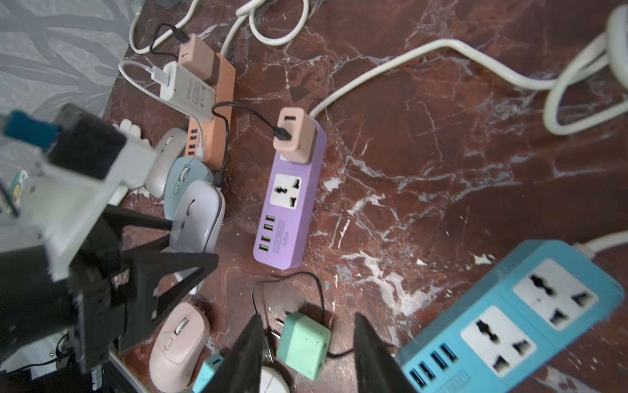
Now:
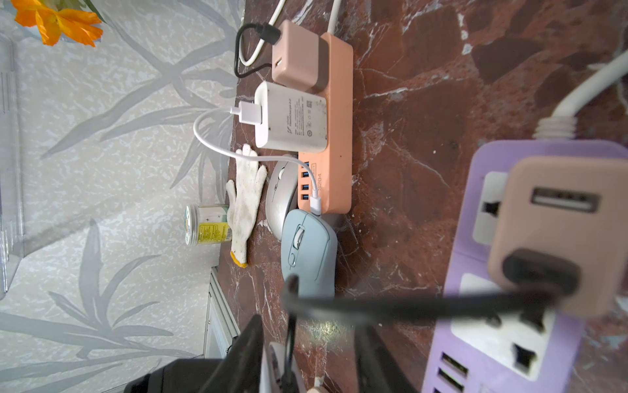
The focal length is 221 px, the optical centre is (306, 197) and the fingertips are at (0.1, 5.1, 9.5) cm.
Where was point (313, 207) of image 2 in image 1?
[198, 155]
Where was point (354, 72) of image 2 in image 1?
[235, 83]
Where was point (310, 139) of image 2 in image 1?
[202, 109]
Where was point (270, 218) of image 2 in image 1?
[150, 184]
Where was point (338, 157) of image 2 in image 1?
[220, 129]
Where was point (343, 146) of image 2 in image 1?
[224, 122]
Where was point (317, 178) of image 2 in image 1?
[203, 137]
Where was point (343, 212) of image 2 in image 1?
[219, 167]
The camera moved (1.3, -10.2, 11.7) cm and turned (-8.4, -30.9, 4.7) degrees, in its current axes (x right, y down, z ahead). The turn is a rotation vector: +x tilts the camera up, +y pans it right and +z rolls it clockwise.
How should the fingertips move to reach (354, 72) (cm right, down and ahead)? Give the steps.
Match in image 1: (235, 83)
Lens distortion: small, but non-square pixels can throw off triangulation
Depth by eye ~ 21.8 cm
Right of the camera ~ 4.7 cm
Down from the camera ~ -11.5 cm
From the fingertips = (right, down, depth) - fingertips = (4.7, -11.5, 21.8) - (0.1, 5.1, 9.5) = (4.6, -16.6, 12.3) cm
Is that point where the fingertips would close? no
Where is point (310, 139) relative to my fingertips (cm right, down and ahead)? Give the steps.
Match in image 1: (202, 109)
Lens distortion: small, but non-square pixels can throw off triangulation
Depth by eye ~ 19.1 cm
Right of the camera ~ 0.3 cm
Down from the camera ~ -4.7 cm
From the fingertips = (right, down, depth) - fingertips = (0.3, -4.7, 19.1) - (0.1, 5.1, 9.5) = (0.2, -9.8, 9.6) cm
Is that point where the fingertips would close? no
